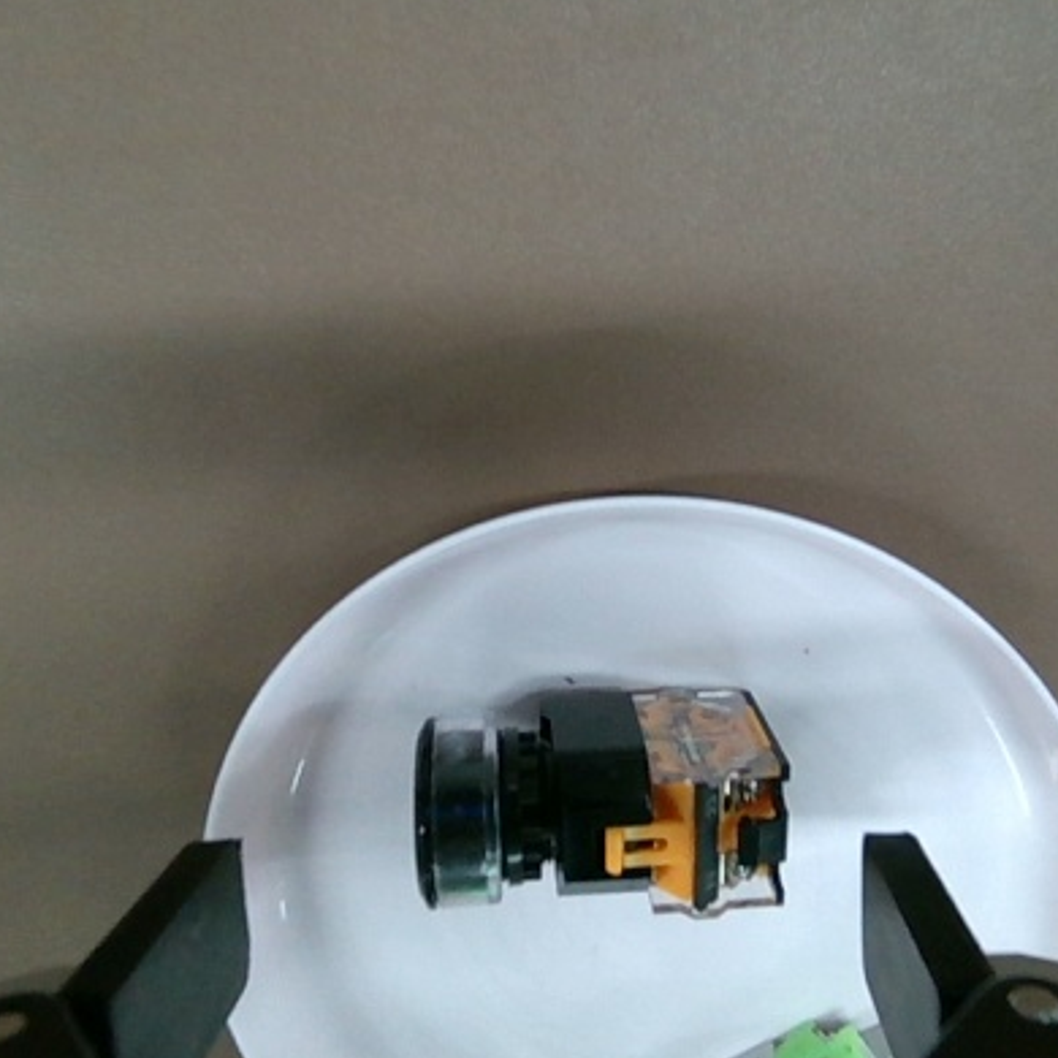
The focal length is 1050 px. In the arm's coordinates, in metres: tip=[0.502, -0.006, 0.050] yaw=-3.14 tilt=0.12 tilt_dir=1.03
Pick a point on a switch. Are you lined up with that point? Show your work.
Switch: at (600, 801)
Where the gripper would land: (566, 785)
Offset right in the picture: about 0.006 m
Offset up in the picture: about -0.003 m
Picture right, in the arm's axes = (cos(yaw), sin(yaw)) = (cos(-3.14), sin(-3.14)) = (-1.000, -0.002)
Picture up, in the arm's axes = (-sin(yaw), cos(yaw)) = (0.002, -1.000)
Move = offset right * picture right + offset up * picture up = 0.006 * (-1.000, -0.002) + (-0.003) * (0.002, -1.000) = (-0.006, 0.003) m
Target = tip + move = (0.502, -0.006) + (-0.006, 0.003) = (0.496, -0.003) m
Length of the move = sqrt((-0.006)^2 + 0.003^2) = 0.007 m
Lined up (within 0.02 m)? 0.007 < 0.02, so yes
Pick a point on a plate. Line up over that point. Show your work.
Plate: at (939, 690)
Where the gripper would land: (566, 785)
Offset right in the picture: about 0.073 m
Offset up in the picture: about 0.004 m
Picture right, in the arm's axes = (cos(yaw), sin(yaw)) = (cos(-3.14), sin(-3.14)) = (-1.000, -0.002)
Picture up, in the arm's axes = (-sin(yaw), cos(yaw)) = (0.002, -1.000)
Move = offset right * picture right + offset up * picture up = 0.073 * (-1.000, -0.002) + 0.004 * (0.002, -1.000) = (-0.073, -0.004) m
Target = tip + move = (0.502, -0.006) + (-0.073, -0.004) = (0.429, -0.010) m
Length of the move = sqrt((-0.073)^2 + (-0.004)^2) = 0.073 m
Lined up to begin with (within 0.02 m)? 0.073 >= 0.02, so no
